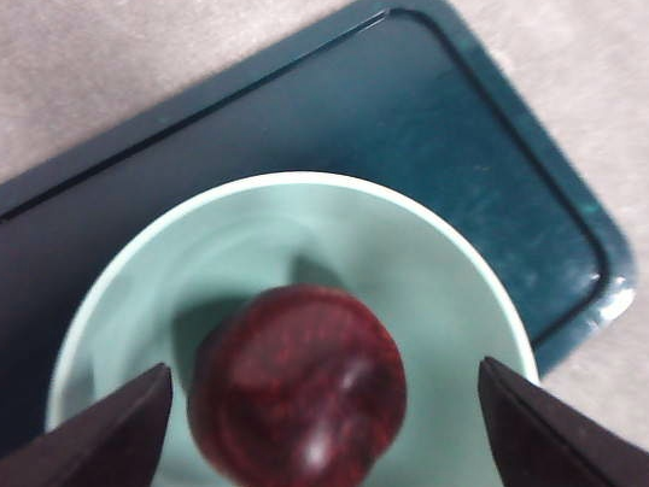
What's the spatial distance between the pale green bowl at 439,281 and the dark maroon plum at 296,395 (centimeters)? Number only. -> 5.7
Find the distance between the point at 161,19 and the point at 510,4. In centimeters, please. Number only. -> 15.5
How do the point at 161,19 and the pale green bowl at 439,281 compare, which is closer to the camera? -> pale green bowl at 439,281
